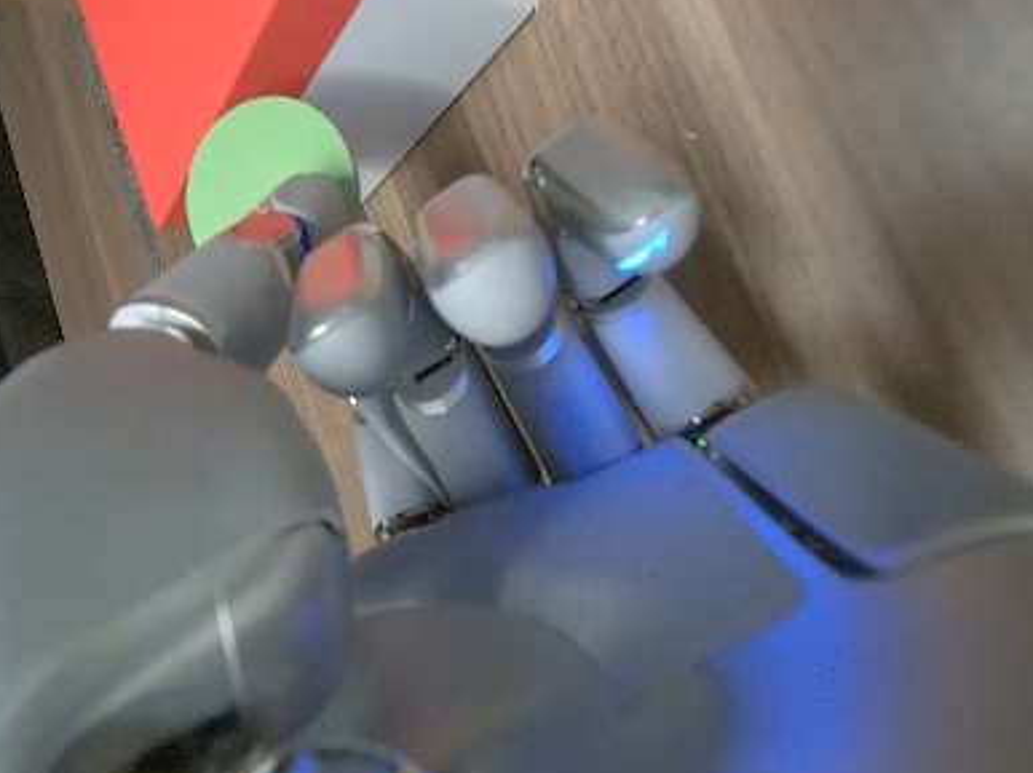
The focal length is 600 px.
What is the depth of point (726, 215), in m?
0.148
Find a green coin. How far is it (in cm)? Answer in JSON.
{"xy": [274, 143], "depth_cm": 12.6}
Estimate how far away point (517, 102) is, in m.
0.185
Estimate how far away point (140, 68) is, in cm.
18.6
